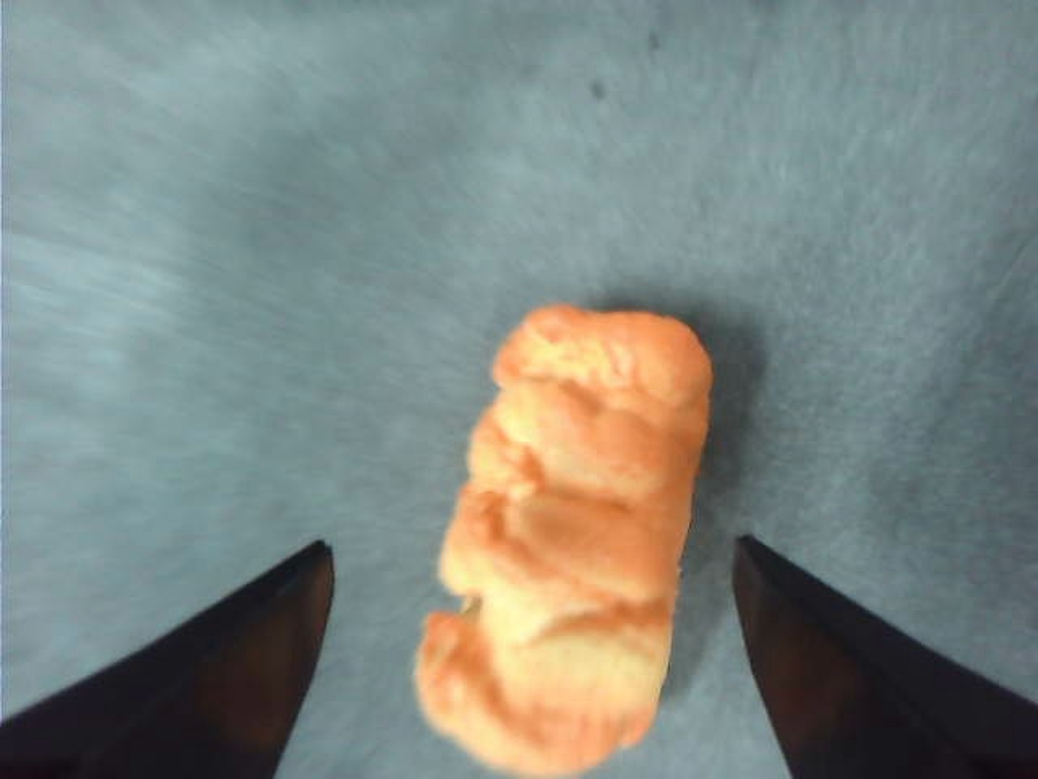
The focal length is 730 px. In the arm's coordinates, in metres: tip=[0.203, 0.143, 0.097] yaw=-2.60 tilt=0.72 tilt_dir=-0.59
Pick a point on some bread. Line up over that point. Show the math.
Bread: at (568, 528)
Spot straight below the gripper: (587, 568)
Error right in the picture ≈ -0.006 m
Error up in the picture ≈ 0.008 m
Picture right, in the arm's axes = (cos(yaw), sin(yaw)) = (cos(-2.60), sin(-2.60)) = (-0.857, -0.516)
Picture up, in the arm's axes = (-sin(yaw), cos(yaw)) = (0.516, -0.857)
Move = error right · picture right + error up · picture up = -0.006 · (-0.857, -0.516) + 0.008 · (0.516, -0.857) = (0.009, -0.004) m
Goal = tip + move = (0.203, 0.143) + (0.009, -0.004) = (0.212, 0.139) m
Distance to move = √(0.009² + (-0.004)²) = 0.010 m
Already lined up (within 0.02 m)? 0.010 < 0.02, so yes
